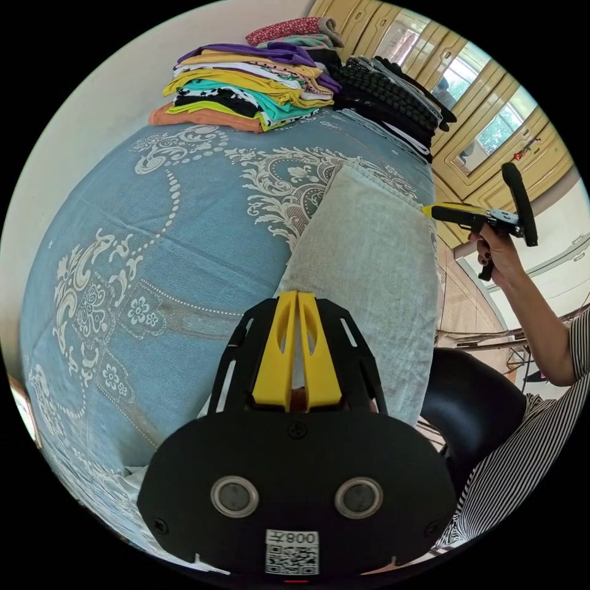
[request] Estimate the true distance between the spot at (200, 401) and the spot at (337, 159). In inches, please.
[reply] The spot at (200, 401) and the spot at (337, 159) sit about 23.9 inches from each other.
[request] Is it the spot at (402, 206) or the spot at (286, 251) that's farther from the camera?
[reply] Given the spot at (402, 206) and the spot at (286, 251), the farther one from the lens is the spot at (402, 206).
[request] How far apart are the spot at (255, 162) and the spot at (286, 251) in real space, point to point in inches?
[reply] The actual distance between the spot at (255, 162) and the spot at (286, 251) is close to 9.8 inches.
[request] Does the spot at (337, 159) lie farther from the camera than the spot at (393, 304)? (yes/no)
[reply] yes
